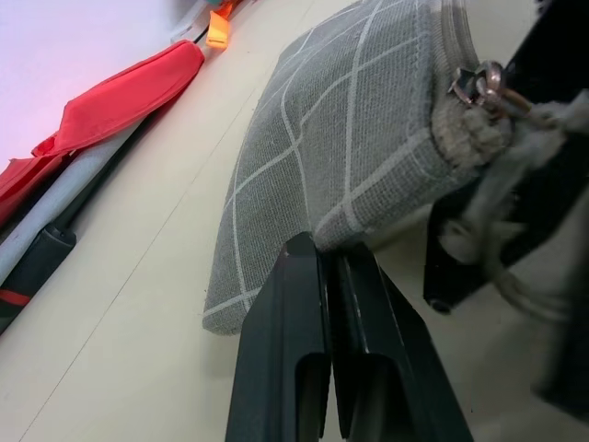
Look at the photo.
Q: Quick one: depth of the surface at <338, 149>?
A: 8.6 centimetres.
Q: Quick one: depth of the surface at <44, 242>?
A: 41.0 centimetres.
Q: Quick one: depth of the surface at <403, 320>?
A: 6.4 centimetres.
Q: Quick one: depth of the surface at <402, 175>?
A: 6.6 centimetres.
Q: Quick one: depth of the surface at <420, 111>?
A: 6.7 centimetres.
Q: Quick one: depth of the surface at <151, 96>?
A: 49.8 centimetres.
